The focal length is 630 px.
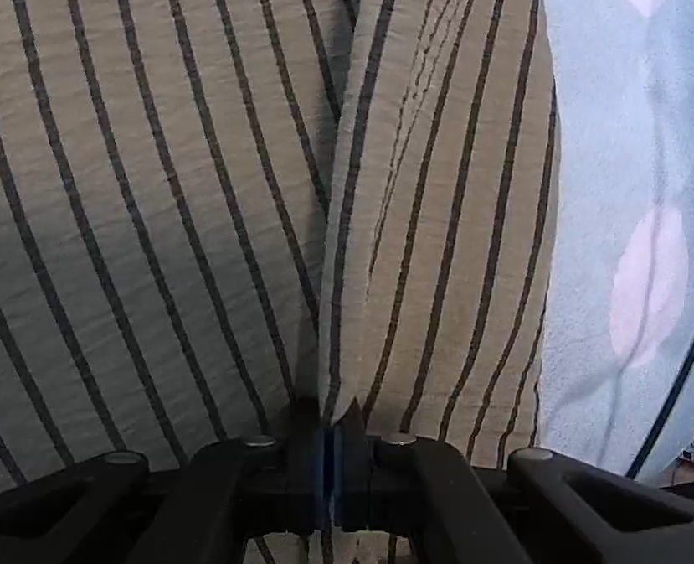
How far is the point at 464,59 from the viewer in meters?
0.153

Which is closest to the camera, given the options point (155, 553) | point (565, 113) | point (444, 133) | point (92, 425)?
point (155, 553)

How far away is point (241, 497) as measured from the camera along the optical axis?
0.089 metres

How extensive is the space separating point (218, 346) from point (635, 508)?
92 mm

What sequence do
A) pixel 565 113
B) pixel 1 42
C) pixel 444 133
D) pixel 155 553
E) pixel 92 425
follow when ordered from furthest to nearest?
1. pixel 565 113
2. pixel 444 133
3. pixel 92 425
4. pixel 1 42
5. pixel 155 553

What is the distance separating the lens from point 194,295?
13.0cm

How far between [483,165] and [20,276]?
0.112m

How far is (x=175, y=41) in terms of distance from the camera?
119 millimetres

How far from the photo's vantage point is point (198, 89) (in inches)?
4.87

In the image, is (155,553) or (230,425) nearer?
(155,553)

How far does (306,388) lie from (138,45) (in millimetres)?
85

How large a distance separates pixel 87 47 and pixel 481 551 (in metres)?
0.111

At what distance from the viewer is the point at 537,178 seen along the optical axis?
16.3cm

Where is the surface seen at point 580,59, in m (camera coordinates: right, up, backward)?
(0.078, 0.073, -0.188)

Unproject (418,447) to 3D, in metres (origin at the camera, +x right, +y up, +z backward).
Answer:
(0.012, -0.027, -0.100)

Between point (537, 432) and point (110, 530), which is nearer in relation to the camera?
point (110, 530)

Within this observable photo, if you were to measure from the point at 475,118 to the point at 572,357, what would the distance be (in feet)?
0.305

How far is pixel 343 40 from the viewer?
0.135 m

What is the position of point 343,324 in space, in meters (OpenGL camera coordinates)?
(-0.001, -0.009, -0.137)

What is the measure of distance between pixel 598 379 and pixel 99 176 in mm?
180

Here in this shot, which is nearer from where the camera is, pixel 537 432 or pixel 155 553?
pixel 155 553

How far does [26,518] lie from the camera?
2.84 inches

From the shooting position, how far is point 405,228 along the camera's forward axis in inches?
5.74
